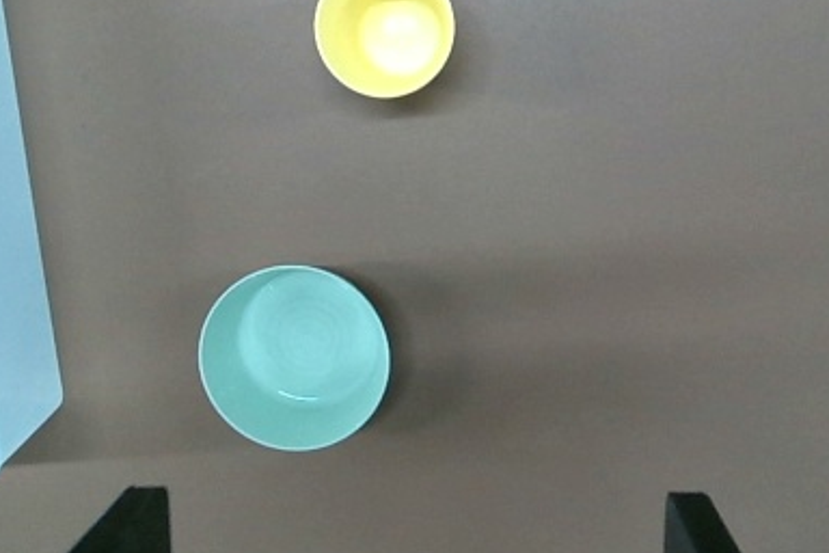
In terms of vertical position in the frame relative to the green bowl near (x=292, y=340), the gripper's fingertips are further down.
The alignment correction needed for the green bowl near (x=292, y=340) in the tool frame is 4.5in to the left and 3.0in down.
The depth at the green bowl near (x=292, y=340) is 22.2in.
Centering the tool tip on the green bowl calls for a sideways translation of 4.5in to the left.
